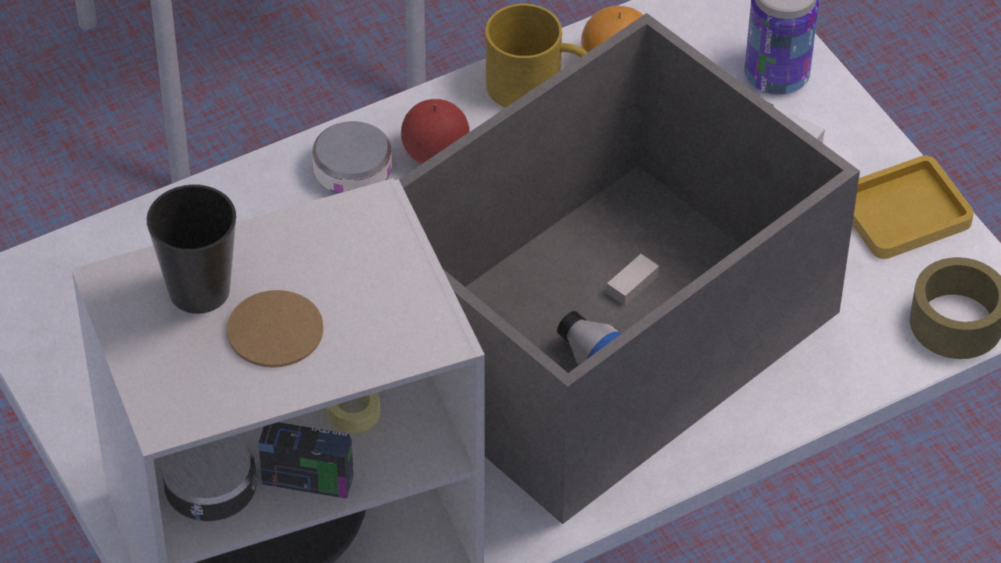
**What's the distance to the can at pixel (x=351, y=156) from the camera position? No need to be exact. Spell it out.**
Eleven feet.

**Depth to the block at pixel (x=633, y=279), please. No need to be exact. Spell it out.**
Ten feet.

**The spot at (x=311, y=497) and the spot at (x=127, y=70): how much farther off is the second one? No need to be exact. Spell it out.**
Six feet.

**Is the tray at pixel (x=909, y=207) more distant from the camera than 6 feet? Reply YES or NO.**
YES.

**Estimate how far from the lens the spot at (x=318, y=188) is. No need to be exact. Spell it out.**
Eleven feet.

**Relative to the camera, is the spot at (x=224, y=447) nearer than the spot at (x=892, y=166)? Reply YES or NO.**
YES.

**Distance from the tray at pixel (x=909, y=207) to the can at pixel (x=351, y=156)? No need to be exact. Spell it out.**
Two feet.

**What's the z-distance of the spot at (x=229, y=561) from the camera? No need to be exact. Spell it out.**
Ten feet.

